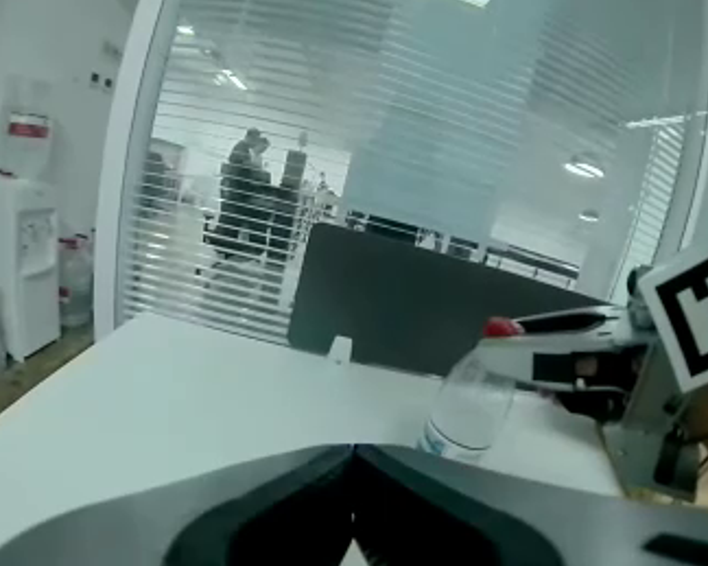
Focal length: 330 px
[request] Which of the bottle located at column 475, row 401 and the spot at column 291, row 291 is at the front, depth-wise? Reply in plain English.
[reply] Of the spot at column 291, row 291 and the bottle located at column 475, row 401, the one nearer the lens is the bottle located at column 475, row 401.
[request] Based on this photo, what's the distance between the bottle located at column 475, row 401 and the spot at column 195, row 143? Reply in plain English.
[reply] The vector from the bottle located at column 475, row 401 to the spot at column 195, row 143 has a length of 62.4 centimeters.
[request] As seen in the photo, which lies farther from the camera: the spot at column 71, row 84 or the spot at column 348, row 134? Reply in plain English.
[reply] Of the spot at column 71, row 84 and the spot at column 348, row 134, the one sitting further away is the spot at column 71, row 84.
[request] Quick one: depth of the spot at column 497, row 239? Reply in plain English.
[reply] The z-distance from the camera to the spot at column 497, row 239 is 65.2 centimeters.
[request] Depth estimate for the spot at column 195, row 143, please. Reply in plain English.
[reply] The depth of the spot at column 195, row 143 is 56.2 centimeters.
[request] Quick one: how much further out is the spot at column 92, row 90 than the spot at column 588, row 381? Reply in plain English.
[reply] Seen from the camera, the spot at column 92, row 90 lies further off than the spot at column 588, row 381 by about 134.2 centimeters.
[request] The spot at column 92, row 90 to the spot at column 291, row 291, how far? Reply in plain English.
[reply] The vector from the spot at column 92, row 90 to the spot at column 291, row 291 has a length of 209.5 centimeters.
